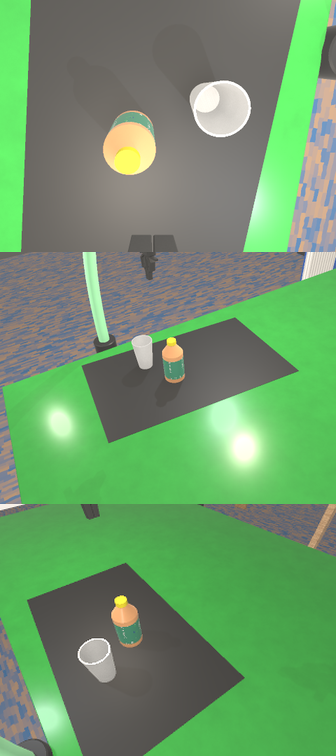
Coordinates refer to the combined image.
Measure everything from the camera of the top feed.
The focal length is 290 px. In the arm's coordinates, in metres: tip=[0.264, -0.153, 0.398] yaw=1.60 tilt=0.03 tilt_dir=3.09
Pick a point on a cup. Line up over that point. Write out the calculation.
Cup: at (220, 107)
Spot straight below the gripper: (147, 109)
Gap right in the image ≈ 0.115 m
Gap up in the image ≈ 0.007 m
Image right, in the arm's axes = (cos(yaw), sin(yaw)) = (cos(1.60), sin(1.60)) = (-0.029, 1.000)
Image up, in the arm's axes = (-sin(yaw), cos(yaw)) = (-1.000, -0.029)
Move = gap right × image right + gap up × image up = 0.115 × (-0.029, 1.000) + 0.007 × (-1.000, -0.029) = (-0.010, 0.115) m
Target = tip + move = (0.264, -0.153) + (-0.010, 0.115) = (0.254, -0.038) m
Length of the move = √((-0.010)² + 0.115²) = 0.115 m
Already lined up (within 0.02 m)? 0.115 ≥ 0.02, so no
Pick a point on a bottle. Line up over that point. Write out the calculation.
Bottle: at (130, 143)
Spot straight below the gripper: (147, 109)
Gap right in the image ≈ -0.021 m
Gap up in the image ≈ -0.020 m
Image right, in the arm's axes = (cos(yaw), sin(yaw)) = (cos(1.60), sin(1.60)) = (-0.029, 1.000)
Image up, in the arm's axes = (-sin(yaw), cos(yaw)) = (-1.000, -0.029)
Move = gap right × image right + gap up × image up = -0.021 × (-0.029, 1.000) + (-0.020) × (-1.000, -0.029) = (0.021, -0.020) m
Target = tip + move = (0.264, -0.153) + (0.021, -0.020) = (0.285, -0.173) m
Length of the move = √(0.021² + (-0.020)²) = 0.029 m
Already lined up (within 0.02 m)? 0.029 ≥ 0.02, so no
